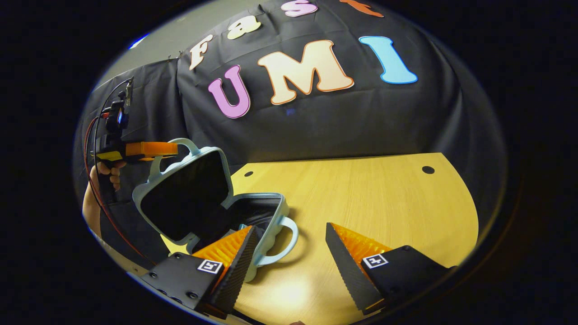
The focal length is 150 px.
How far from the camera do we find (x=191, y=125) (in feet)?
3.02

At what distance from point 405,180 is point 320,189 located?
328 mm

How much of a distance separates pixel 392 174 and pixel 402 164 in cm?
10.1

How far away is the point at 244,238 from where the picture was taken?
4.48 inches

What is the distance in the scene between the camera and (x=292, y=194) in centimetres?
54.4

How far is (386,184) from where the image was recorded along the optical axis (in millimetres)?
421

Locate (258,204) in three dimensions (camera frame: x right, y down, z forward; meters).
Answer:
(-0.101, 0.147, 0.470)

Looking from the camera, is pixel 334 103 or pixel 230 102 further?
pixel 230 102

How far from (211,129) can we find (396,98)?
1.09 meters

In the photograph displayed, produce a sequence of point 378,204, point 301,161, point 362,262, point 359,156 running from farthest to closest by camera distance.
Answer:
point 301,161
point 359,156
point 378,204
point 362,262

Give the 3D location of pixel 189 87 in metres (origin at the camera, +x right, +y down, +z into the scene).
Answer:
(-0.749, -0.675, 0.744)

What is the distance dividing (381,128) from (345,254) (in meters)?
0.65

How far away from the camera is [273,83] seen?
59.7 centimetres

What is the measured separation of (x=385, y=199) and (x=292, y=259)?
33.6 centimetres

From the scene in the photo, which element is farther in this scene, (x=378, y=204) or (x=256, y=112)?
(x=256, y=112)

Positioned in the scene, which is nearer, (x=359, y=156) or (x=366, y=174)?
(x=366, y=174)

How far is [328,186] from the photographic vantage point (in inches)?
20.50

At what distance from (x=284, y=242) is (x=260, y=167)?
578 mm

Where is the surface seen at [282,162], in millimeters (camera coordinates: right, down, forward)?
(-33, -28, 831)

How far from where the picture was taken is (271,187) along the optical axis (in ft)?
2.05

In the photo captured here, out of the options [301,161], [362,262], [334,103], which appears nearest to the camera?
[362,262]

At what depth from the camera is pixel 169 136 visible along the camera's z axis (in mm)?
785

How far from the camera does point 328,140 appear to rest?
0.67m
